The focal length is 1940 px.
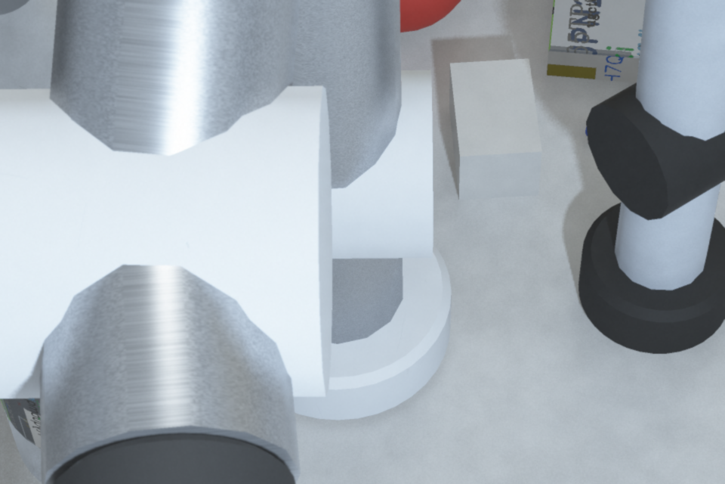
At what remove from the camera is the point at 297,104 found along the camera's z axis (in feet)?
1.593

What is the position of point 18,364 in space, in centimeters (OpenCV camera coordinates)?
(-8.5, 3.0, 48.2)

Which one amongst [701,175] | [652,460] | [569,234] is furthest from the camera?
[569,234]

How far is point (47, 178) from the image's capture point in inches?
18.53

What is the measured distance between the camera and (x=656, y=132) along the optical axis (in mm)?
810

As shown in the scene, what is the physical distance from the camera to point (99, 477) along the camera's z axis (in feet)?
1.453

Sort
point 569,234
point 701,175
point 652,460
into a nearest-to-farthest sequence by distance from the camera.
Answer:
point 701,175, point 652,460, point 569,234

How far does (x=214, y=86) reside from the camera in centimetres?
47.5

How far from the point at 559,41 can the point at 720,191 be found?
0.381 feet

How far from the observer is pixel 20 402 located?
2.724 feet

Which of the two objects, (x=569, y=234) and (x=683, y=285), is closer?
(x=683, y=285)

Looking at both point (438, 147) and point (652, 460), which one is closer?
point (652, 460)

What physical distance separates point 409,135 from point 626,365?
0.194 m

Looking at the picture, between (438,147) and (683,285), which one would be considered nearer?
(683,285)

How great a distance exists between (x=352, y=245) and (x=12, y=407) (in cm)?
16.6

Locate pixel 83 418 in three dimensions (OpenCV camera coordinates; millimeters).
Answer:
(-65, 41, 452)

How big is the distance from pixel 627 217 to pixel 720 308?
2.78 inches

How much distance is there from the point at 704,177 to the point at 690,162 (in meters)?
0.013

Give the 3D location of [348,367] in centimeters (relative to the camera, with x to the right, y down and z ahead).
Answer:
(-0.6, 5.7, 88.4)

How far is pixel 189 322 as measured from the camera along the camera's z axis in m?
0.460

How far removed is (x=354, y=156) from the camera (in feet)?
2.564

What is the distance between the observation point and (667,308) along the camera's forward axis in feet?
2.948
